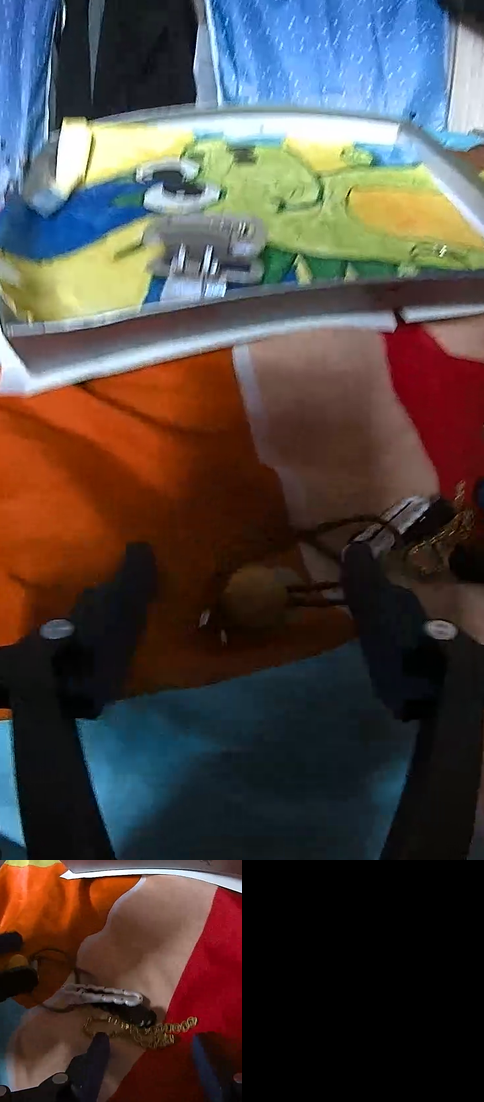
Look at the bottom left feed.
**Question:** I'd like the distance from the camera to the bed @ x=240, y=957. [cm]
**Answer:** about 11.9cm

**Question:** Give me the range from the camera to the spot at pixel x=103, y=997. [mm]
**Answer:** about 141mm

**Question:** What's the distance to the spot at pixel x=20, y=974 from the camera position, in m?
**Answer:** about 0.128m

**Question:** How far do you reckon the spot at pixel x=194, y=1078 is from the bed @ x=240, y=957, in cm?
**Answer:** about 8.0cm

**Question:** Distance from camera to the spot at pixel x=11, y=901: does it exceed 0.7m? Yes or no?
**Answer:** no

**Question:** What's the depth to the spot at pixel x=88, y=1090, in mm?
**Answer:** about 75mm

